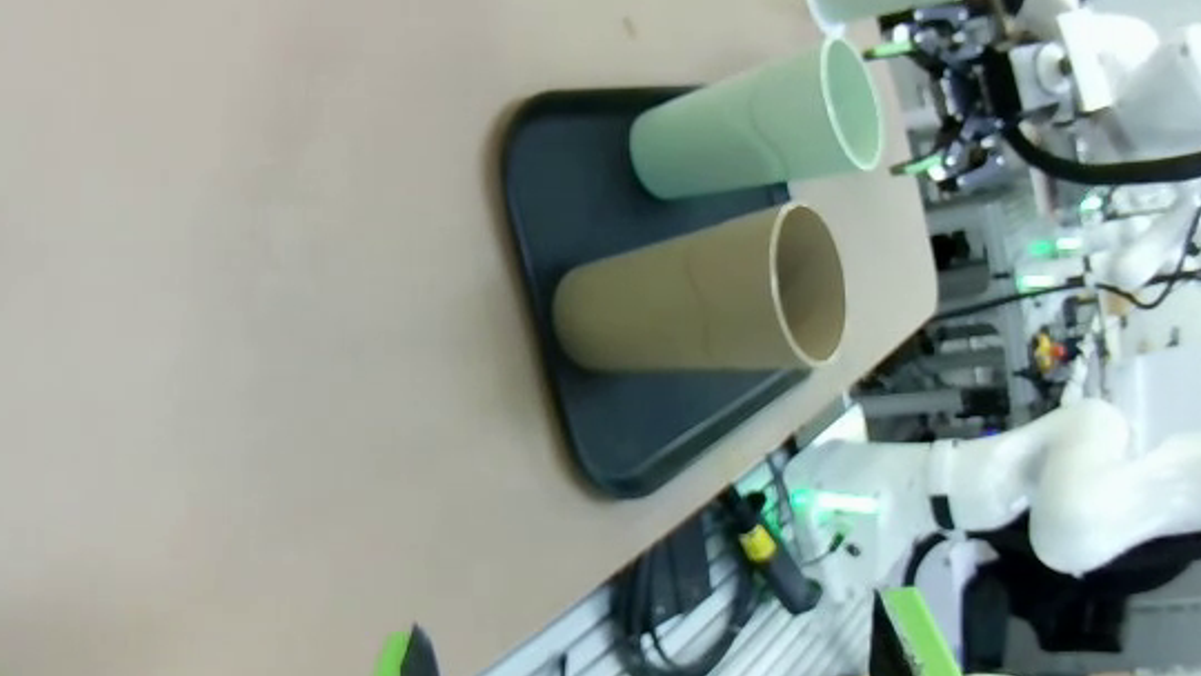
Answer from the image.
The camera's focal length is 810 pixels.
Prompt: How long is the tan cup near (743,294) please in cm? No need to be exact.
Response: Around 17 cm, longest side.

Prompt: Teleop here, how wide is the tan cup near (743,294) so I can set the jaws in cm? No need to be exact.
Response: Looks like 7 cm.

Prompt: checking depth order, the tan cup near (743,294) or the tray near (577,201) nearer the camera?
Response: The tan cup is closer to the camera.

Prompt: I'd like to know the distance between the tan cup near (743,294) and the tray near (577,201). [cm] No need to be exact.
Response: It's about 17 cm.

